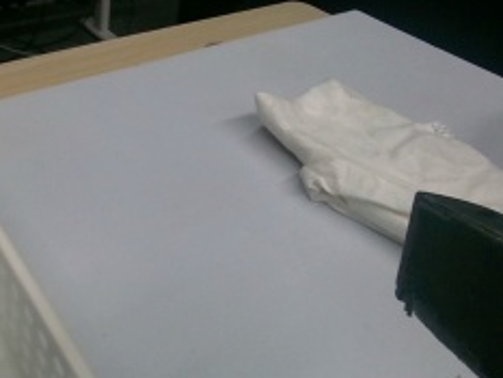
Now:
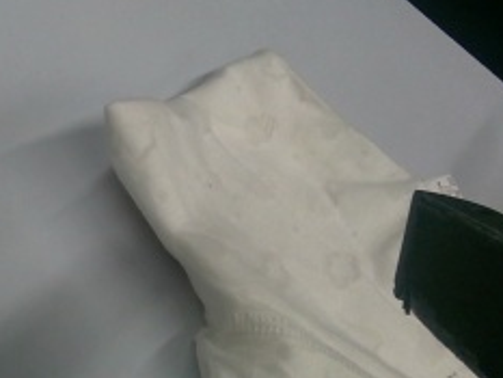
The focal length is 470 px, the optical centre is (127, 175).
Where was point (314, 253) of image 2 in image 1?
[355, 149]
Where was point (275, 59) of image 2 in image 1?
[334, 81]
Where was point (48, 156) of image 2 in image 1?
[232, 123]
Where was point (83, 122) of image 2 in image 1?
[244, 113]
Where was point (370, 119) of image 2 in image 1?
[406, 111]
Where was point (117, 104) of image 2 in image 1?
[259, 93]
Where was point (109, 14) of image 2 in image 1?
[251, 76]
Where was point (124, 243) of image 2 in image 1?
[267, 149]
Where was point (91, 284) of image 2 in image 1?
[255, 159]
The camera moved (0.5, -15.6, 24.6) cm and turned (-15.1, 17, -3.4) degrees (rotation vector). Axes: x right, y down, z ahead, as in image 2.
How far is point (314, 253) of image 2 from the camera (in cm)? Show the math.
Match in image 1: (355, 149)
Lens distortion: small
Corrected for the turn = (355, 149) rotated by (15.1, -17, 3.4) degrees = (211, 37)
Parallax in y = 37 − 253 = -216 px
Pixels from centre = 37 − 175 = -138 px
Depth = (focal length × move down − pixels from centre × move ahead) ÷ parallax = (470 × (-15.6) − (-138) × 24.6) ÷ (-216) = (-7332 − (-3394.8)) ÷ (-216) = -3937.2 ÷ (-216) = 18.2 cm
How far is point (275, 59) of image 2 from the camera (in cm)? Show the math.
Match in image 1: (334, 81)
Lens distortion: small
Corrected for the turn = (334, 81) rotated by (15.1, -17, 3.4) degrees = (201, -36)
Parallax in y = -36 − 59 = -95 px
Pixels from centre = -36 − 175 = -211 px
Depth = (focal length × move down − pixels from centre × move ahead) ÷ parallax = (470 × (-15.6) − (-211) × 24.6) ÷ (-95) = (-7332 − (-5190.6)) ÷ (-95) = -2141.4 ÷ (-95) = 22.5 cm
